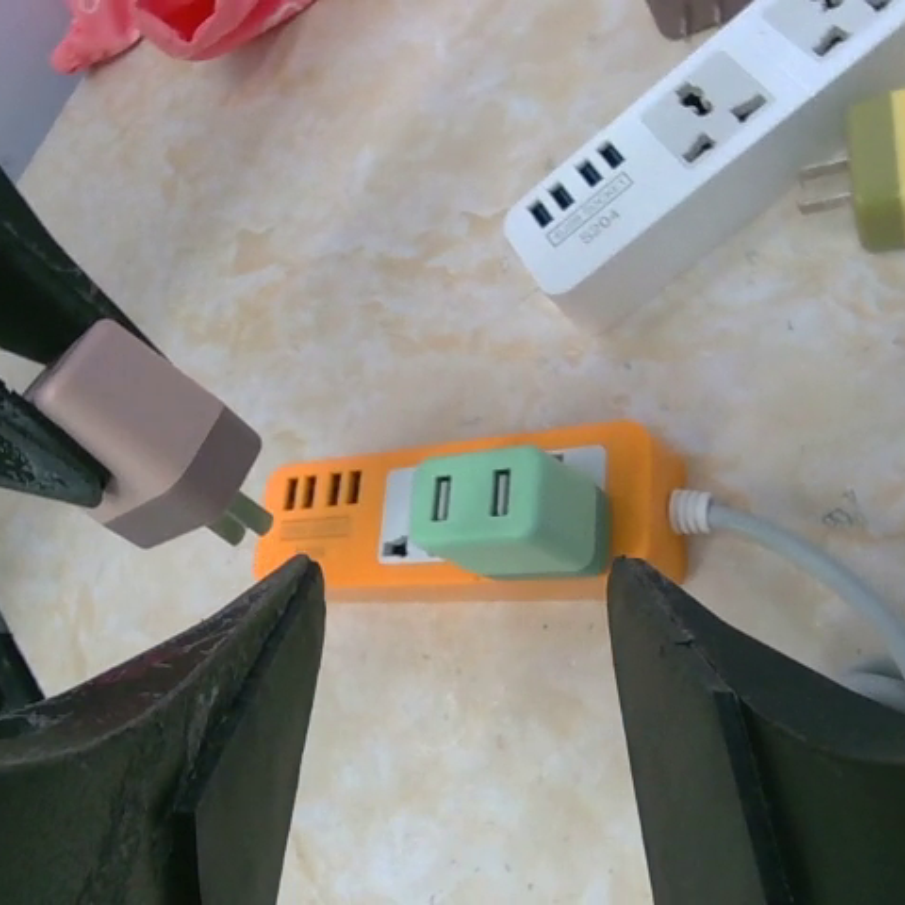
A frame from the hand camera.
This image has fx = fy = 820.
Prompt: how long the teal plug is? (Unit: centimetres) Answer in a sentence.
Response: Judging from the image, the teal plug is about 5.4 cm long.

